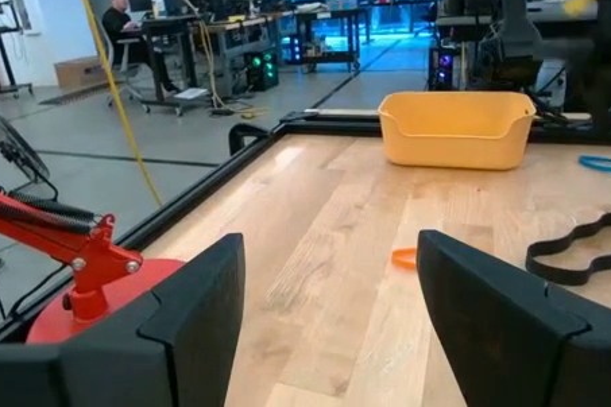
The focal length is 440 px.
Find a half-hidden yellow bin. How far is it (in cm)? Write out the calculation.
Pixel: (468, 143)
Opposite edges: (382, 130), (529, 130)
Span in pixels = 529 - 382 = 147 px
Real span ≈ 18.5 cm
Distance from the camera = focal length · real span / span in pixels = 440 · 18.5 / 147 = 55.4 cm
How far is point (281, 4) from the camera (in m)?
4.839
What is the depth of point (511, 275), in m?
0.077
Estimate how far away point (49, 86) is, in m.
5.499
